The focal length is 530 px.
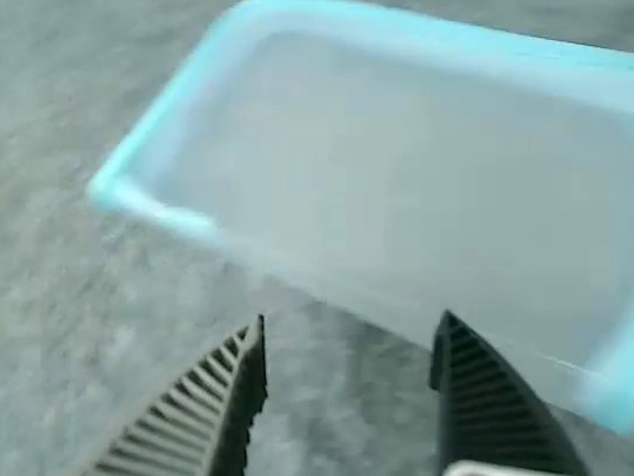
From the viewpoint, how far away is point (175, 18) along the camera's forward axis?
0.867 feet

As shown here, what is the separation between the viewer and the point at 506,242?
185mm

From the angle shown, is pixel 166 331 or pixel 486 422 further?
pixel 166 331

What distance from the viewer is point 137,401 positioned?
0.677 ft

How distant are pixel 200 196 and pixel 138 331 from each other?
2.37 inches

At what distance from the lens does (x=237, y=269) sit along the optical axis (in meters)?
0.21

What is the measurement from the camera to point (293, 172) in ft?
0.70

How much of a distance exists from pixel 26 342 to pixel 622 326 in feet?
0.74

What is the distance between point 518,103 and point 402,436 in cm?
13.3

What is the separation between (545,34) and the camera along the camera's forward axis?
214 millimetres

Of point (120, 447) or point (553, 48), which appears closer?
point (120, 447)

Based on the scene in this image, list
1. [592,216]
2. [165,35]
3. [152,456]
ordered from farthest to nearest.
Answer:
[165,35]
[592,216]
[152,456]

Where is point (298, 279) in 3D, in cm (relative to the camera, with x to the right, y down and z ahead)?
(-0.7, 1.6, 19.9)

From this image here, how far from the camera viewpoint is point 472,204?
7.78 inches

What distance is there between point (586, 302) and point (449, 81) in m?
0.10

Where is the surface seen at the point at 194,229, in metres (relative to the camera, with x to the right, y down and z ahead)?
(-0.048, -0.003, 0.211)

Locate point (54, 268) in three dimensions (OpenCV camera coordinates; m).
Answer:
(-0.113, 0.013, 0.232)

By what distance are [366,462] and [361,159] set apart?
112 millimetres

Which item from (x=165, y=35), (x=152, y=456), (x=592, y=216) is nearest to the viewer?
(x=152, y=456)

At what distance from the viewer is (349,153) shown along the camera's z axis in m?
0.21

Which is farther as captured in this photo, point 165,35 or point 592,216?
point 165,35

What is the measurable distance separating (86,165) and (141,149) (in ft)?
0.11

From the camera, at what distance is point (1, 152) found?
25.8cm
